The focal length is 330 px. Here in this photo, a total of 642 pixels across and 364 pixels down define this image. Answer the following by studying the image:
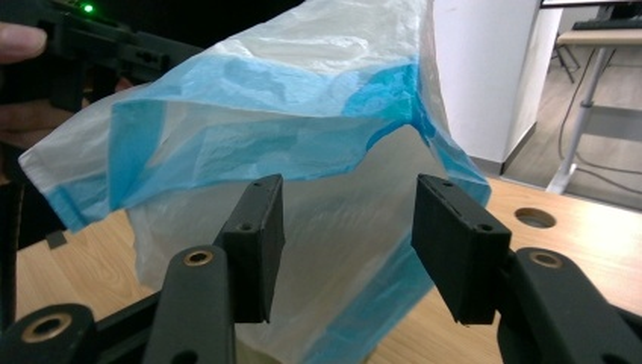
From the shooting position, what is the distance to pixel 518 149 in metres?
1.99

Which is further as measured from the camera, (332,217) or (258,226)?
(332,217)

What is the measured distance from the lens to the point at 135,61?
16.1 cm

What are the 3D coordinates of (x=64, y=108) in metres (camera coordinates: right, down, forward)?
(-0.137, -0.039, 0.175)

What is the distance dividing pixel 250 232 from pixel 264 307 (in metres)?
0.02

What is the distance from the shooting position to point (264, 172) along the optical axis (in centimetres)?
13.7

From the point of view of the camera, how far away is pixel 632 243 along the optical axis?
1.307ft

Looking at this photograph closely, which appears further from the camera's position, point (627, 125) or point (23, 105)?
point (627, 125)

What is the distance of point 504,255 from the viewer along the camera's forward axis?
71 millimetres

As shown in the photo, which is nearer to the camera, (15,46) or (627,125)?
(15,46)

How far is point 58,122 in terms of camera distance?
0.19 meters

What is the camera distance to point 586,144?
206.1 centimetres

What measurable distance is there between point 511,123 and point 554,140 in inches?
28.35

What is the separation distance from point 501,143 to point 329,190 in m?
1.85

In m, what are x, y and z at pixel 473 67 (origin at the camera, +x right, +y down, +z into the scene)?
(0.772, -0.576, 1.654)

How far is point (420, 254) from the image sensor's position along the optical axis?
0.10 m

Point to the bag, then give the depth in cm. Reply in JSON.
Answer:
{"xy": [303, 114], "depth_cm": 13.7}
